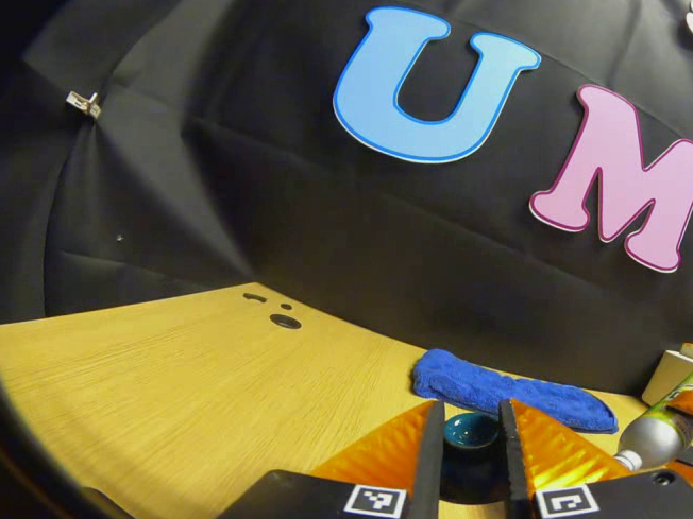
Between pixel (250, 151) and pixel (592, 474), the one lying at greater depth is pixel (250, 151).
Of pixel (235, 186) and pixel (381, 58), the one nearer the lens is pixel (381, 58).
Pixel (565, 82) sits 17.5 in from the camera.
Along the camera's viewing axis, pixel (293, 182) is 23.8 in out.
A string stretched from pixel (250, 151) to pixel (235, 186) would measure 3.1 in.
